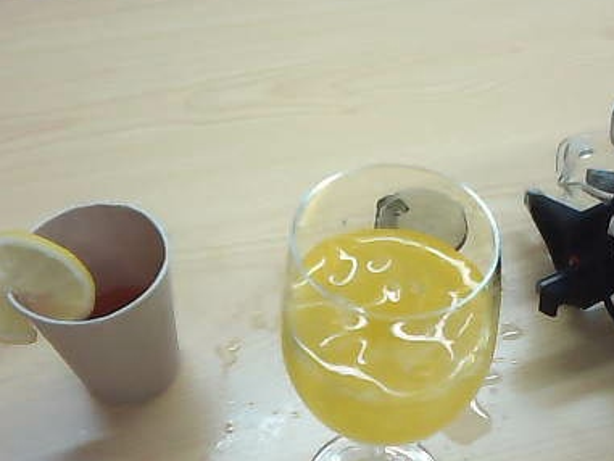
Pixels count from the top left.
| lens-to-spot at [455, 365] distance | 24 cm |
| the spot at [531, 21] depth estimate | 66 cm |
| which farther the spot at [382, 442] or the spot at [268, 278] | the spot at [268, 278] |
| the spot at [482, 21]–the spot at [268, 278] distance | 34 cm |
